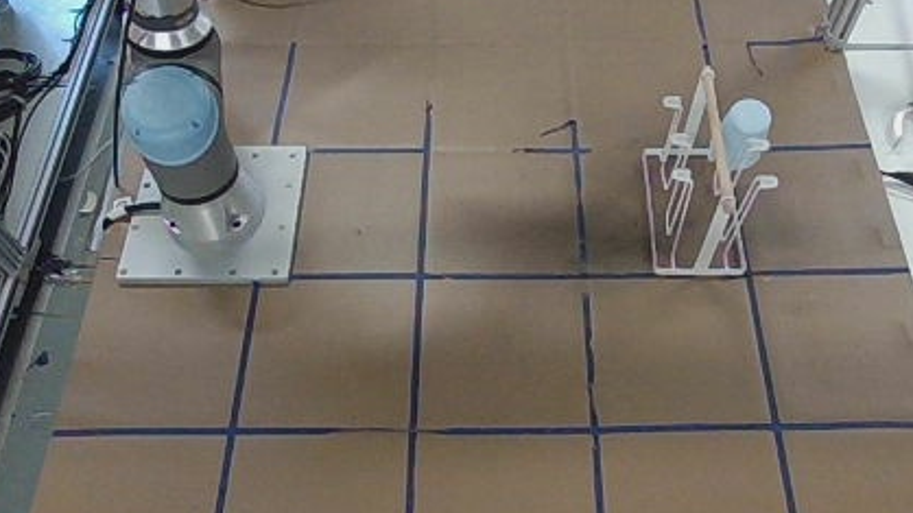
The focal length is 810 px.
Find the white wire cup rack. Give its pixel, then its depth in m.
(695, 223), 1.210 m
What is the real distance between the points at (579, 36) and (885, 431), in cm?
83.2
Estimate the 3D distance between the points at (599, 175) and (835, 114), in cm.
41.6
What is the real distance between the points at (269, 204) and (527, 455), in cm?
54.8
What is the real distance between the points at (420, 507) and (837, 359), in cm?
60.1
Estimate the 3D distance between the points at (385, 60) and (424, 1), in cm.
17.0
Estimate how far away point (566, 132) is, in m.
1.312
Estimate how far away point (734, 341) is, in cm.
112.5
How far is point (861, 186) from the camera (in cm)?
125.4
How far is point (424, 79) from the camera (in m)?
1.379
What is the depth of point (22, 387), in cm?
198.6
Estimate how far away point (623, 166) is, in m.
1.278
